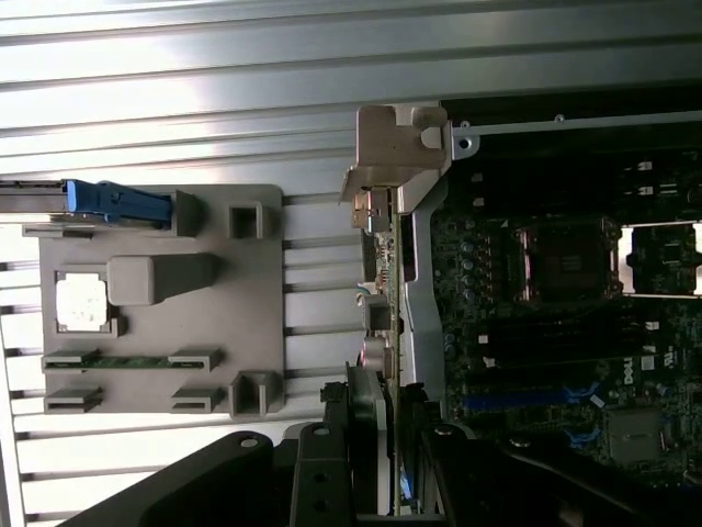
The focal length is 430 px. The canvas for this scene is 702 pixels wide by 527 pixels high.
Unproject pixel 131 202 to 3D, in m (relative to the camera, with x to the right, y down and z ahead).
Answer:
(-0.144, -0.044, 0.283)

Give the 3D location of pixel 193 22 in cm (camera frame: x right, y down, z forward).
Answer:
(-13.9, -22.0, 38.1)

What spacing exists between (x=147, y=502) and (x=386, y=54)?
1.282ft

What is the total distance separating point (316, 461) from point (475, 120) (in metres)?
0.190

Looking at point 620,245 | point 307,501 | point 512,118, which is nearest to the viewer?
point 307,501

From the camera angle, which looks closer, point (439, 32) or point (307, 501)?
point (307, 501)

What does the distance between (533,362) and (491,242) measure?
0.112m

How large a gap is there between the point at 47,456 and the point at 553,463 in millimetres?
479

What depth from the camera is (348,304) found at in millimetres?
396

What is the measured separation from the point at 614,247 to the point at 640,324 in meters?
0.073

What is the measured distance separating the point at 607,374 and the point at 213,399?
0.352 meters

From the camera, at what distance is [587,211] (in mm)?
373

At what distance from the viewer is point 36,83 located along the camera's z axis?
38.6cm

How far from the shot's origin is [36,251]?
0.393 metres

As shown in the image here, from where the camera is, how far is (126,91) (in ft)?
1.266

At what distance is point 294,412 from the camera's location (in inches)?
15.83

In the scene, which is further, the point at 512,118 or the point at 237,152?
the point at 237,152

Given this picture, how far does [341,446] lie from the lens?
0.099m

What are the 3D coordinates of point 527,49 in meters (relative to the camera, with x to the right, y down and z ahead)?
(0.158, -0.195, 0.382)

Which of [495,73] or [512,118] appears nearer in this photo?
[512,118]

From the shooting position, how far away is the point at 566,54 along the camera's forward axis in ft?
1.252

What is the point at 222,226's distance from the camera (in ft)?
1.274

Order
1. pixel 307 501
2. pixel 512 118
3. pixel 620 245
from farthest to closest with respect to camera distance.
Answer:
pixel 620 245, pixel 512 118, pixel 307 501
